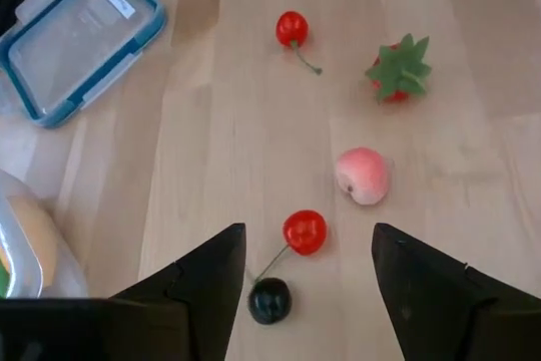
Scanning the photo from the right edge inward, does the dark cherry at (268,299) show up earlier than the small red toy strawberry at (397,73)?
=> no
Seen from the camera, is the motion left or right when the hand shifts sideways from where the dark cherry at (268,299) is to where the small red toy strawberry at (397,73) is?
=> right
